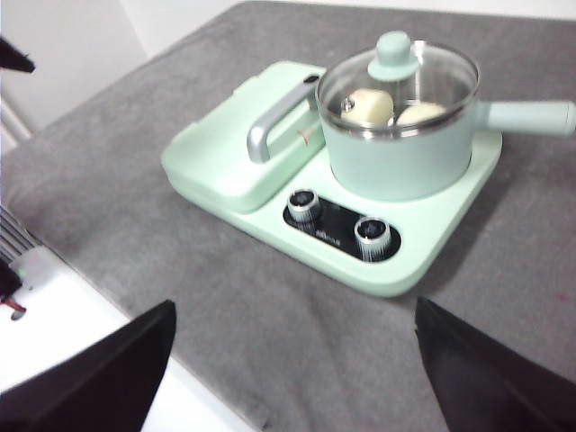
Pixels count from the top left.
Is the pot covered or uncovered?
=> The pot is covered with a lid.
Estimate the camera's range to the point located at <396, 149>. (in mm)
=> 369 millimetres
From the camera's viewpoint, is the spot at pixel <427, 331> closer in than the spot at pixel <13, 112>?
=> Yep
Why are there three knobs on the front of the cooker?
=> There are only two knobs.
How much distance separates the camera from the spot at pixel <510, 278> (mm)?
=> 392 millimetres
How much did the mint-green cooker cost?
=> Can't tell from the photo.
